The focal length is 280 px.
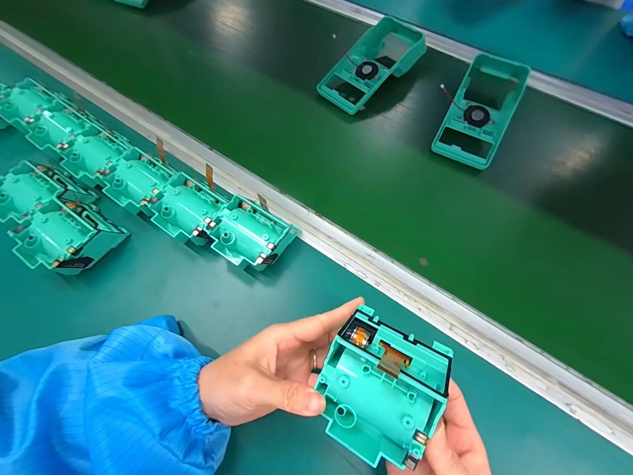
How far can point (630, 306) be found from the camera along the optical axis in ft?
1.80

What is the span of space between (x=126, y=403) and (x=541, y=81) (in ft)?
2.36

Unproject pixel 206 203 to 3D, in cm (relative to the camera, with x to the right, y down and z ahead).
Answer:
(-12.2, -3.8, 31.4)

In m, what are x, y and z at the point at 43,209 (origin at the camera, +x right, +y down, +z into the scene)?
(-0.305, -0.031, 0.317)

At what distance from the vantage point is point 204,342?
30.0cm

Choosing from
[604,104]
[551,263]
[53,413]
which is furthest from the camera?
[551,263]

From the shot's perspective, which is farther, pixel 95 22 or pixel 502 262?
pixel 95 22

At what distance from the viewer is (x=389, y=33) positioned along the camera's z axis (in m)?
0.49

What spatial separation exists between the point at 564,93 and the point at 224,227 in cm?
60.8

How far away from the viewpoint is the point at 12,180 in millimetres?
337

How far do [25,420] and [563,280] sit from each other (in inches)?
35.08

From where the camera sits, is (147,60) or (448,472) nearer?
(448,472)

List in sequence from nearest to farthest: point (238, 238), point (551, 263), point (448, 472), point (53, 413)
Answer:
point (448, 472) < point (53, 413) < point (238, 238) < point (551, 263)

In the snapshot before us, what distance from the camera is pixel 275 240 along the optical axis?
293mm

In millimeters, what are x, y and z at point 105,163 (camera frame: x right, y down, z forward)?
(-251, -88, 337)

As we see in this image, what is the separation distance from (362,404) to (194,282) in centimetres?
21.9

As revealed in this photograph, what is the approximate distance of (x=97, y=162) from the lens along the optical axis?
33.9cm

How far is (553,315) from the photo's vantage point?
655mm

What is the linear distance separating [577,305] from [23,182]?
98.7cm

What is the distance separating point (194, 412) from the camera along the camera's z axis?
200 mm

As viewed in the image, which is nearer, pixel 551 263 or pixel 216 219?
pixel 216 219

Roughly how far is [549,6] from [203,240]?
928 millimetres

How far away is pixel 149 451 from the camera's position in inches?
7.68
